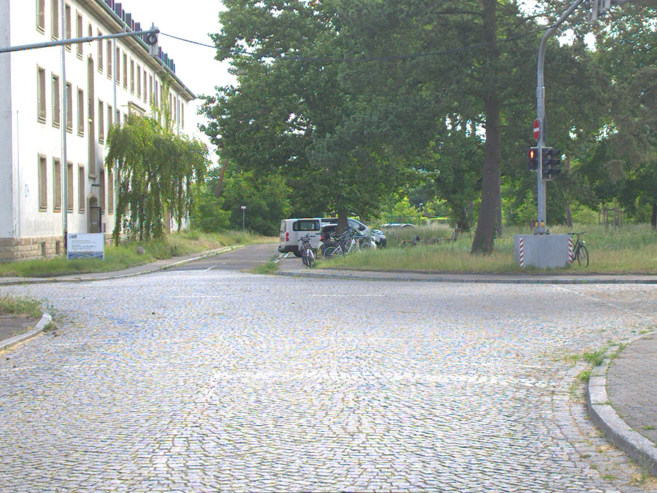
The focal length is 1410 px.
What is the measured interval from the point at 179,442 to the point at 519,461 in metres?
2.34

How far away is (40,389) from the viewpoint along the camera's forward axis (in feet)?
43.9

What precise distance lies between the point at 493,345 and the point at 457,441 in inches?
299

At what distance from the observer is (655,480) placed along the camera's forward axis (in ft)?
28.1

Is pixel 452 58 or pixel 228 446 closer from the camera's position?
pixel 228 446

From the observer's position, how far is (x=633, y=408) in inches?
440

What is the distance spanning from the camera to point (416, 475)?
860 cm

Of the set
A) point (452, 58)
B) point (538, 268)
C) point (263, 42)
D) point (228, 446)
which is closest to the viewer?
point (228, 446)

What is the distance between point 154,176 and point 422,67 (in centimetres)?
3144

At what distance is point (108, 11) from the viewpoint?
67.7 metres

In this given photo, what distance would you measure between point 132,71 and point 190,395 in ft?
215

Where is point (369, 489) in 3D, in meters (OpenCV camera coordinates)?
(0.24, 1.40, 8.17)

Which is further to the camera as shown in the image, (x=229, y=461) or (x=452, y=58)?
(x=452, y=58)

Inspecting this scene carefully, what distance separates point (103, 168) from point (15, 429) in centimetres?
5628

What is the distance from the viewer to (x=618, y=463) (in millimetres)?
9222

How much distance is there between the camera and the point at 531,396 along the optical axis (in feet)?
42.2

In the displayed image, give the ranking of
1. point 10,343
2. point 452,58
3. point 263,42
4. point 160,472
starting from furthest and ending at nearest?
point 263,42 > point 452,58 > point 10,343 > point 160,472

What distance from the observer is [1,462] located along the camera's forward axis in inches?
358

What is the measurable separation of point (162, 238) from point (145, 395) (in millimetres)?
53116

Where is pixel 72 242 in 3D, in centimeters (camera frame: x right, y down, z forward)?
(-1070, -15, 5882)

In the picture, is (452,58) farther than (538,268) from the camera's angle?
Yes

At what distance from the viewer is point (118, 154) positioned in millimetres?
70980

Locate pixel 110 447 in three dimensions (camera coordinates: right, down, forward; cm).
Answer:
(-148, 136, 955)
